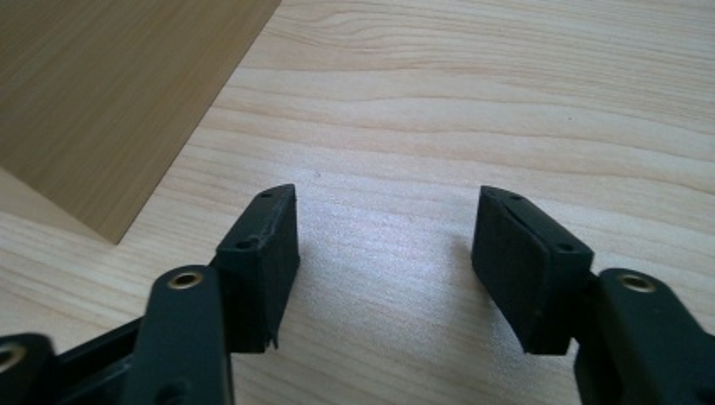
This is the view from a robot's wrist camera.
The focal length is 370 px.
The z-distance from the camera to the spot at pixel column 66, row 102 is 84 millimetres.
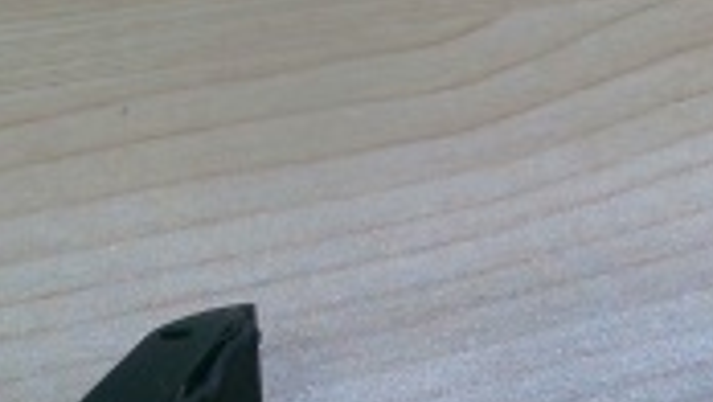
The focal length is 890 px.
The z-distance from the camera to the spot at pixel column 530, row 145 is 133 millimetres.
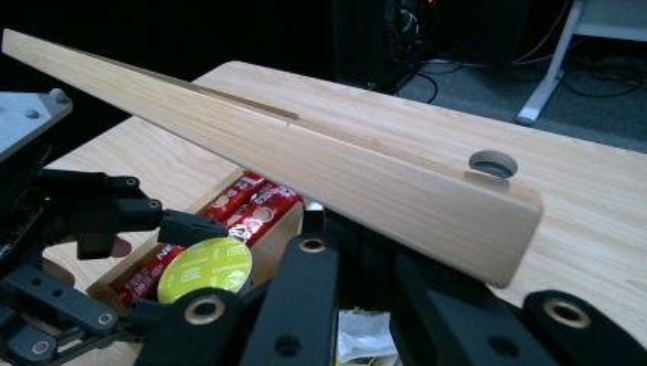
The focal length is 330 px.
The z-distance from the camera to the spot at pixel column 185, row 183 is 418 millimetres.
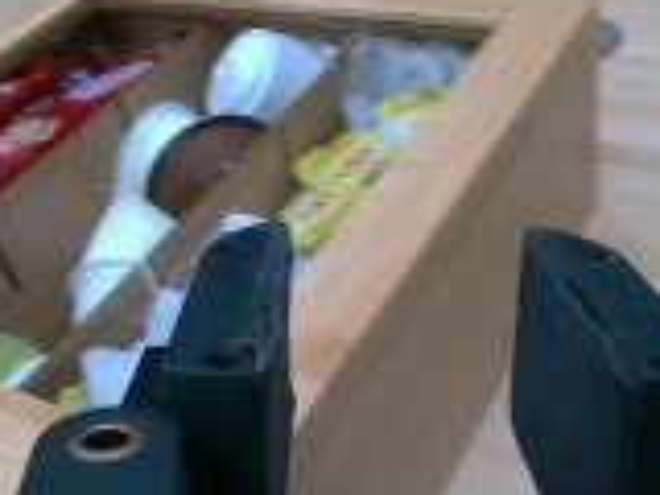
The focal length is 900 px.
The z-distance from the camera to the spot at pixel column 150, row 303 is 247 millimetres.
